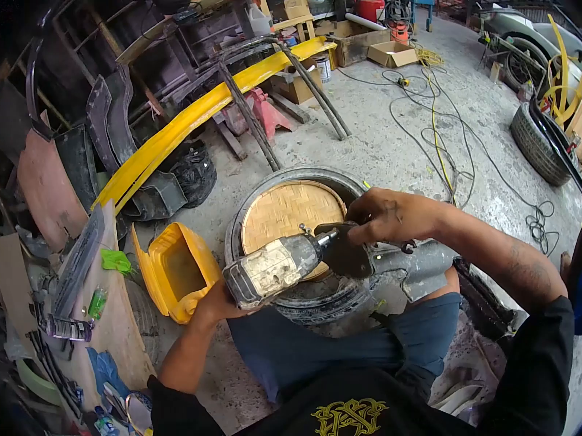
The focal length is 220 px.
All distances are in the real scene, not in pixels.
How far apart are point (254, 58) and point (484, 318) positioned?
1.86m

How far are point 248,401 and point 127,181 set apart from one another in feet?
4.35

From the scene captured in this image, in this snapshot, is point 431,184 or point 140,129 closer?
point 431,184

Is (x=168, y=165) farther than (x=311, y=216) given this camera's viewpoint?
Yes

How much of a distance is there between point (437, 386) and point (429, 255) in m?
0.75

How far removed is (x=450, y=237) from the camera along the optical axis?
19.5 cm

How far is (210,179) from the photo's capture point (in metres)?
1.23

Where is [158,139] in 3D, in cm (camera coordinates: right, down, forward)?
(-76.2, -45.2, 105.6)

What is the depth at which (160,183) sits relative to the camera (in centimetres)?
112.8

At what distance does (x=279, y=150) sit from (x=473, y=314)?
4.320 ft

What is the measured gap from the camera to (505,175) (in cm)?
86.9

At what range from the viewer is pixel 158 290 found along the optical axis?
2.540ft

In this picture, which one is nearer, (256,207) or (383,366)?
(383,366)

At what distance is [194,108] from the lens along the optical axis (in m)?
1.11

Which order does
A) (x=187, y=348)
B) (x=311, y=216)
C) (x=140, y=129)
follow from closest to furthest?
1. (x=187, y=348)
2. (x=311, y=216)
3. (x=140, y=129)

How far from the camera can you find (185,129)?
1096 millimetres

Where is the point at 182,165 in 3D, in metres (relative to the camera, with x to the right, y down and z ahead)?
(-0.652, -0.317, 1.210)

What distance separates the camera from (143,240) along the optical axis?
4.128 feet

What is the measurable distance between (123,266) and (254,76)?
1225mm

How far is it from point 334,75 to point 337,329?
1.81m

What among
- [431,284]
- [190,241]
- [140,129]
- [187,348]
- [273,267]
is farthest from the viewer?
[140,129]

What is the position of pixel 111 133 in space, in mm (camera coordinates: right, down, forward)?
(-1087, -521, 949)

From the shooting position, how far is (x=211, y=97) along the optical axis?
1102 millimetres
